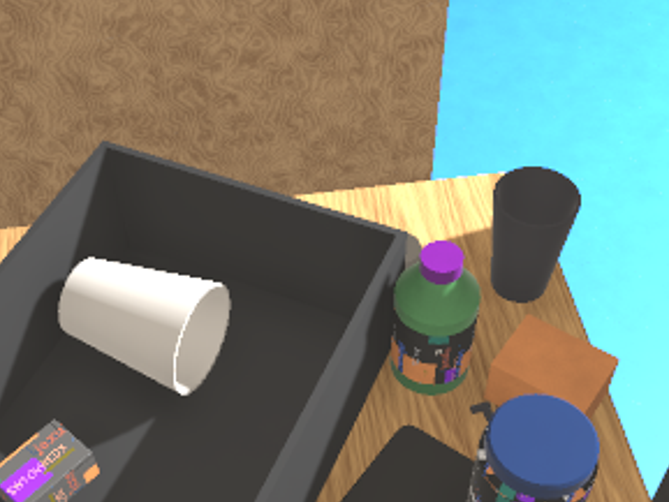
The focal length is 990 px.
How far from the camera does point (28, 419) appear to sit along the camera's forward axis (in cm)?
75.4

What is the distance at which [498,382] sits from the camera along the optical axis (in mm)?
745

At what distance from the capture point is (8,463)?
693mm

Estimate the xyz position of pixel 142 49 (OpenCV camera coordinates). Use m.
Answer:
(-0.231, -0.241, 1.193)

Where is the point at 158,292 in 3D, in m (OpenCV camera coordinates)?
(-0.131, 0.031, 0.728)

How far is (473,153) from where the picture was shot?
2110 mm

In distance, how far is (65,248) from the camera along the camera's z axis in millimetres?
775

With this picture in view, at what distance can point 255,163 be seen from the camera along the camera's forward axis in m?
1.36

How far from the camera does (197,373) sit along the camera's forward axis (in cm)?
77.7

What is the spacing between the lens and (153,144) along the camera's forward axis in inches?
51.35

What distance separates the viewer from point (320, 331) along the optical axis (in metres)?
0.81

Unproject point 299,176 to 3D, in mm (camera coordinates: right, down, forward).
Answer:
(-49, -103, 1388)
